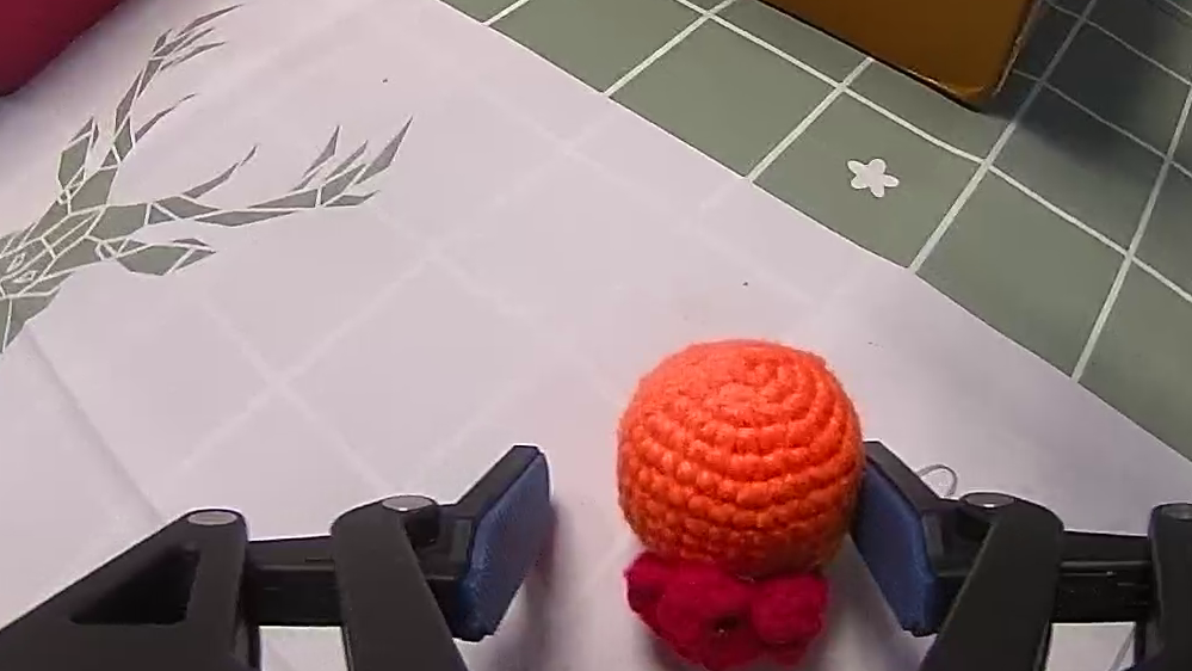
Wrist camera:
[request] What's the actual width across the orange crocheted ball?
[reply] 3.6 cm
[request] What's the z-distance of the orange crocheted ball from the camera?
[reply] 12.1 cm
